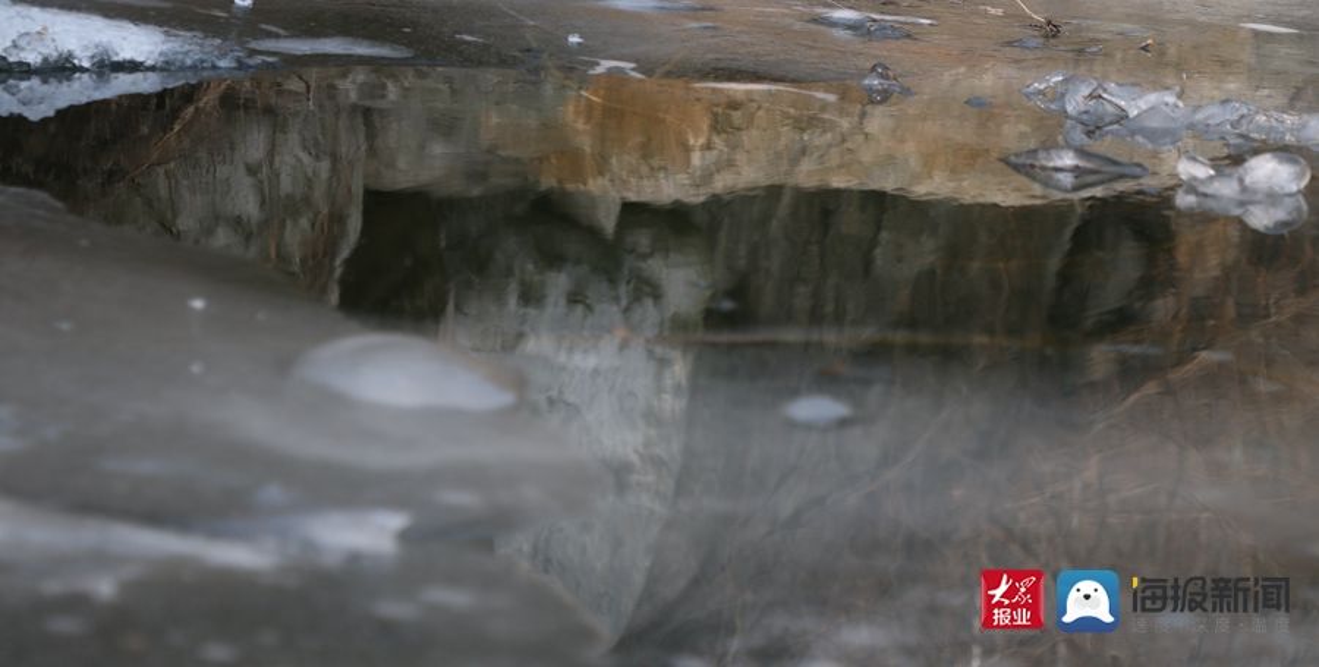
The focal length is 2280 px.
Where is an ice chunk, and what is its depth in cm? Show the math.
Pixel: (402, 373)
Opposite edges: (302, 358), (516, 393)
Size in the image = sqrt((516 - 302)^2 + (393 - 358)^2) = 217 px
Real size ≈ 18.0 cm
Depth = focal length * real size / size in the image = 2280 * 18.0 / 217 = 189.1 cm
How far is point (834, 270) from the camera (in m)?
2.211
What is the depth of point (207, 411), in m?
1.822
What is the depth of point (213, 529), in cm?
167.7
